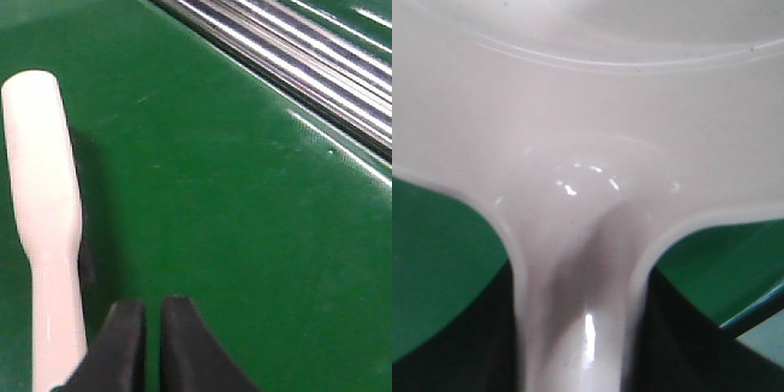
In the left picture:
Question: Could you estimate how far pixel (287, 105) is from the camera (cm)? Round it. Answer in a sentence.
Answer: From the lens, pixel (287, 105) is about 46 centimeters away.

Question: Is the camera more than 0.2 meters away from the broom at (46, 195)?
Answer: Yes

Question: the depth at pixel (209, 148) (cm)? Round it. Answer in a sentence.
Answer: Seen from the camera, pixel (209, 148) lies at a depth of 43 centimeters.

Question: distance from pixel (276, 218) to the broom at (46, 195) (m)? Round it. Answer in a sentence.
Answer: The 3D distance between pixel (276, 218) and the broom at (46, 195) comes to 0.15 meters.

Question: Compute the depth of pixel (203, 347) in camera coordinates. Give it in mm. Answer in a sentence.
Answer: Pixel (203, 347) appears at a camera distance of 96 millimeters.

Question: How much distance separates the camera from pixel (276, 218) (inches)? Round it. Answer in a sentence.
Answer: The estimated depth of pixel (276, 218) from the camera is 15 inches.

